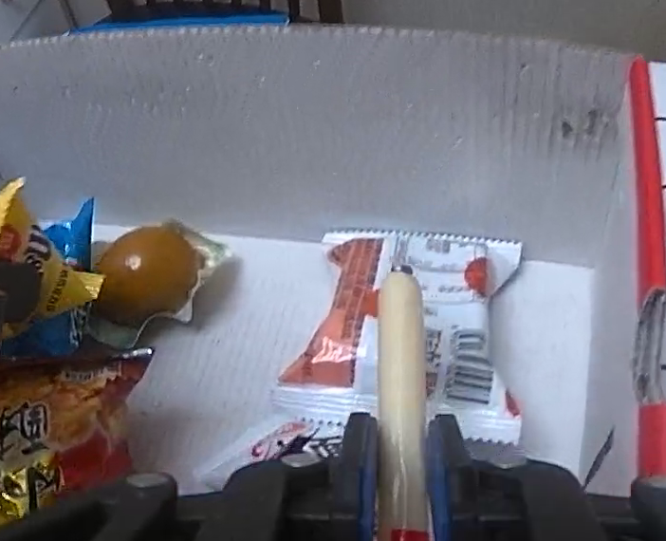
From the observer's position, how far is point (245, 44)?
225mm

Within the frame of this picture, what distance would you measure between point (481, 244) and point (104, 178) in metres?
0.16

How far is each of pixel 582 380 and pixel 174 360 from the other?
15.5 centimetres

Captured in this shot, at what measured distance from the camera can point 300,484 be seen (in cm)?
9.6

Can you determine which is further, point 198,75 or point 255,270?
point 255,270

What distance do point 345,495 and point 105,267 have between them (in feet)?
0.65

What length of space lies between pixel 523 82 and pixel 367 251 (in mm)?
83

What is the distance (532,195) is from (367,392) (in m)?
0.10

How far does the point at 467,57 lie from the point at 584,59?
1.43 inches

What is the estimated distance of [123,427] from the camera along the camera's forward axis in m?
0.21

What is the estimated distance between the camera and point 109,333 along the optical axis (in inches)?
10.93

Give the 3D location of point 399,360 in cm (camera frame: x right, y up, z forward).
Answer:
(1.4, -1.9, 14.8)

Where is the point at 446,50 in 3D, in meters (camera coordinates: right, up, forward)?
(0.034, 0.068, 0.209)

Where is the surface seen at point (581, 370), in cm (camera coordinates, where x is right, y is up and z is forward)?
(9.0, -3.7, 24.5)

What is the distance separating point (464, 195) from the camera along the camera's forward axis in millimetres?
254

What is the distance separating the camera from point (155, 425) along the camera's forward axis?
256mm

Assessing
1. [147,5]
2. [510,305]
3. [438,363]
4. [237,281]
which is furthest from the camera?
[147,5]

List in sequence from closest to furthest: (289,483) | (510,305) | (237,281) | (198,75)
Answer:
(289,483)
(198,75)
(510,305)
(237,281)

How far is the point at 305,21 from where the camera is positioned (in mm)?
962

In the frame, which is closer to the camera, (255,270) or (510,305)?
(510,305)

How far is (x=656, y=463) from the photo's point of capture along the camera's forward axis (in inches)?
4.79

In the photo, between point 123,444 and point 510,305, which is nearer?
point 123,444

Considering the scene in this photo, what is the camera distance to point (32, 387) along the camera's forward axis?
19.9cm
